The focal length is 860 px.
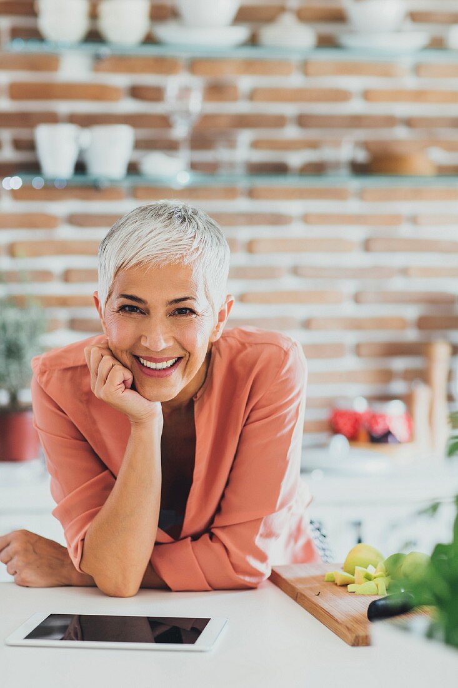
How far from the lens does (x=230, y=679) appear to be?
105 centimetres

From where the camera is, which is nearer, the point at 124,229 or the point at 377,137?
the point at 124,229

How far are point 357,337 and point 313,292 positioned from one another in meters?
0.23

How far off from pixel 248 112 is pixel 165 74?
318mm

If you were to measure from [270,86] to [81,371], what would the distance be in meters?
1.74

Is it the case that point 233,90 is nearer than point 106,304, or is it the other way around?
point 106,304

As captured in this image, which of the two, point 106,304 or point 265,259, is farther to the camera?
point 265,259

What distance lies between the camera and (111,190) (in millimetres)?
2961

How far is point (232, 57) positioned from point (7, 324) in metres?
1.20

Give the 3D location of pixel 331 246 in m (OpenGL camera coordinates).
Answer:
(0.37, 0.35, -3.08)

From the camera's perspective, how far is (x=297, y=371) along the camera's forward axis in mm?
1644

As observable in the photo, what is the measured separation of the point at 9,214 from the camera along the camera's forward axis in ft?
9.64

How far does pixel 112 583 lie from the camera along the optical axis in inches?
55.5

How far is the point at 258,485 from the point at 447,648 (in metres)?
0.82

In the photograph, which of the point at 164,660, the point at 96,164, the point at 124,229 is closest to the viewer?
the point at 164,660

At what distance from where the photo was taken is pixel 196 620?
4.13 feet

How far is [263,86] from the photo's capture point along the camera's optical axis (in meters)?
3.01

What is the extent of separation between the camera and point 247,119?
3014 millimetres

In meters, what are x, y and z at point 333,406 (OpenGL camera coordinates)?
(0.38, -0.23, -3.11)

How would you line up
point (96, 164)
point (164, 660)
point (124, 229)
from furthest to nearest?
point (96, 164) > point (124, 229) > point (164, 660)

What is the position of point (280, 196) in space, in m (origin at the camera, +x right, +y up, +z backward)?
(0.18, 0.52, -3.04)

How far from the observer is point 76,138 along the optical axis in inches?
110

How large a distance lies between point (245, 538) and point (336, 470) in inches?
47.5
